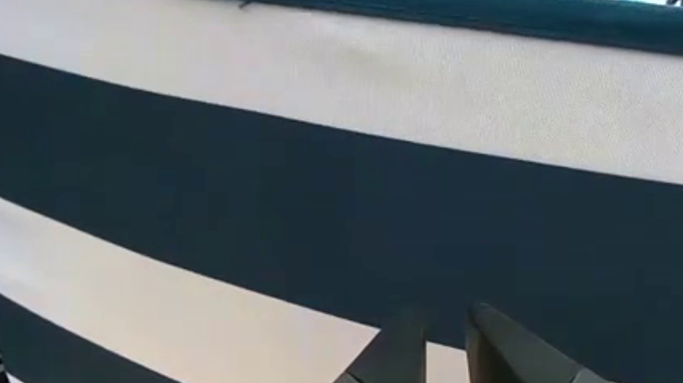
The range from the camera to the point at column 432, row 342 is 17.1 cm.
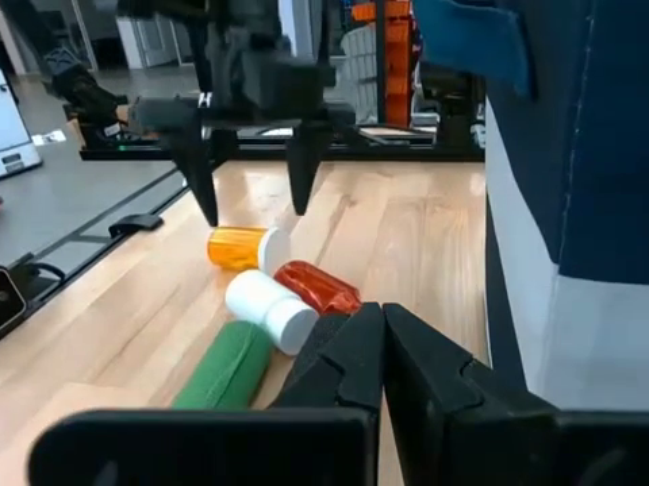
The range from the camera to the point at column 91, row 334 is 35.9 cm.
